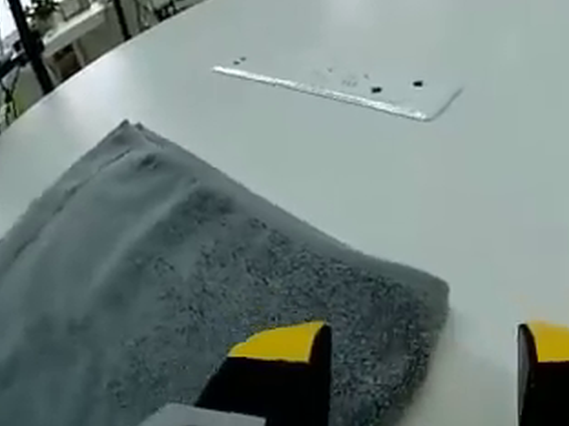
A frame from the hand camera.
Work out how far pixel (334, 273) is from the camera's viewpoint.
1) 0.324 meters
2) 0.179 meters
2)
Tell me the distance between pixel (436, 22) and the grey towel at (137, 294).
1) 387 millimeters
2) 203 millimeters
1)
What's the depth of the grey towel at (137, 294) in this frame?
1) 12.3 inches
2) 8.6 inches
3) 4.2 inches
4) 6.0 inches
2)
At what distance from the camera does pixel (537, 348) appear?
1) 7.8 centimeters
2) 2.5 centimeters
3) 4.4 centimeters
1)
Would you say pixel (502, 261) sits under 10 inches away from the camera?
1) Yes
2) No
1)
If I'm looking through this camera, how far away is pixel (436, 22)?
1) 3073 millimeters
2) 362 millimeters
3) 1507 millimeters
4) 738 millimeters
2)
